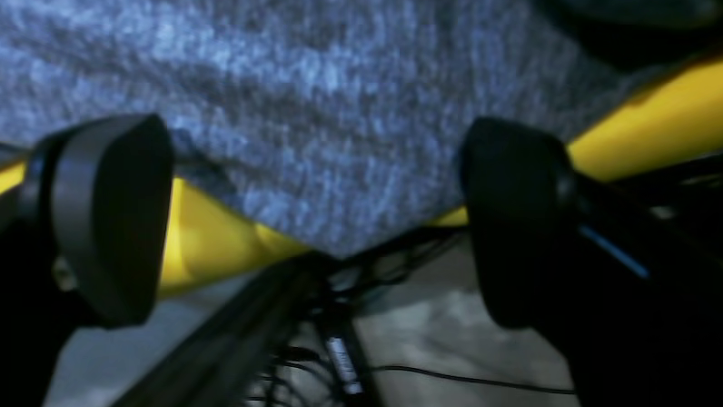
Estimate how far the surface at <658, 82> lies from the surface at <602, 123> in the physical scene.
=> 15 millimeters
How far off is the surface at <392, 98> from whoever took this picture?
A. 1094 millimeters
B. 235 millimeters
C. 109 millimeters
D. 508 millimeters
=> C
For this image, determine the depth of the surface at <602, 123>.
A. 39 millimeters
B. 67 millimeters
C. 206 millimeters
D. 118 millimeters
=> D
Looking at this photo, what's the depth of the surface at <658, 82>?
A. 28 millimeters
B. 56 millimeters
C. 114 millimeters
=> C
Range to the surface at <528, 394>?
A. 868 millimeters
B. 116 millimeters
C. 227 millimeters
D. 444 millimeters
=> A
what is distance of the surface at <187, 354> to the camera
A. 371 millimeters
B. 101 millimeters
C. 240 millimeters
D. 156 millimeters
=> A
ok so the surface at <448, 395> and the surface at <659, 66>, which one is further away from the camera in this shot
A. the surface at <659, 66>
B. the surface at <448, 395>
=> B
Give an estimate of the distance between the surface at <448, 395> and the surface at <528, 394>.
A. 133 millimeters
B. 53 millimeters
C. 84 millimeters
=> A
